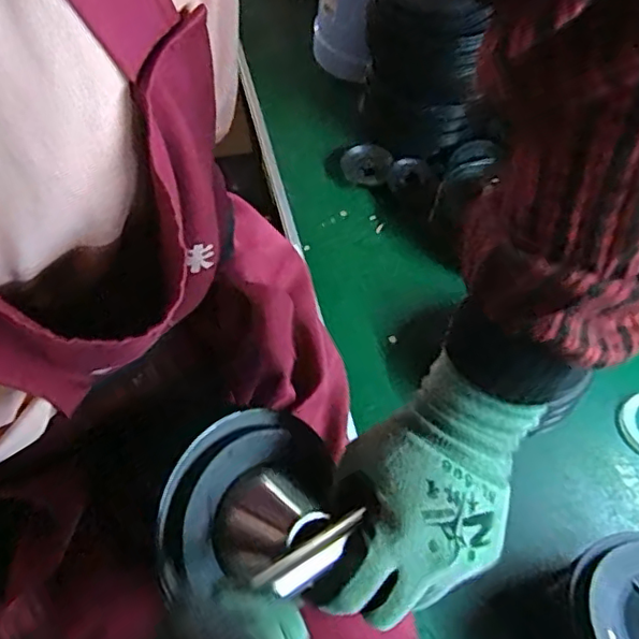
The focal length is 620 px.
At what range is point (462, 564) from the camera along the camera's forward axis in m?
0.34

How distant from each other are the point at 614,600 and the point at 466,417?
0.706 ft

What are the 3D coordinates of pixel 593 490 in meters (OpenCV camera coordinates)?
(0.227, 0.141, 0.573)

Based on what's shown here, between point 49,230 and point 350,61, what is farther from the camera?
point 350,61

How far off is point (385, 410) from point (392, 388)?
0.02 metres

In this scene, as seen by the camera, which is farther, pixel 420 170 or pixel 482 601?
pixel 420 170

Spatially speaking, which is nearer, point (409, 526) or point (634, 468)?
point (409, 526)

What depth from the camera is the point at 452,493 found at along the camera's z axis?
1.100ft

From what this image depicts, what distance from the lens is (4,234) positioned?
8.26 inches

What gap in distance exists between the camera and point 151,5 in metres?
0.18

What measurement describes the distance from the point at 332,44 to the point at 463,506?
61.6cm

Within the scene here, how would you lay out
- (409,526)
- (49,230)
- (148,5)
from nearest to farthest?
(148,5)
(49,230)
(409,526)

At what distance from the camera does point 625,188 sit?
25.7cm

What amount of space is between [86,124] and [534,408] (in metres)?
0.26

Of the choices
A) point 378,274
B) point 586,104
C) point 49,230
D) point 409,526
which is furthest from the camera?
point 378,274

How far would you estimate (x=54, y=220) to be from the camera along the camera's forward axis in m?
0.21

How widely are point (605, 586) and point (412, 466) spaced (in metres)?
0.21

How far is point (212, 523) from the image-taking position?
349 millimetres

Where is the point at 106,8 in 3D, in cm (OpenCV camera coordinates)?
(-6.2, -9.1, 16.9)

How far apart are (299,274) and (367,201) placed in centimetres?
18.0

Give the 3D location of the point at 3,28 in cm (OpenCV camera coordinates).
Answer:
(-8.8, -8.1, 15.9)

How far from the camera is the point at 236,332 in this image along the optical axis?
17.55 inches

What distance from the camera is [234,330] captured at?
0.45 metres
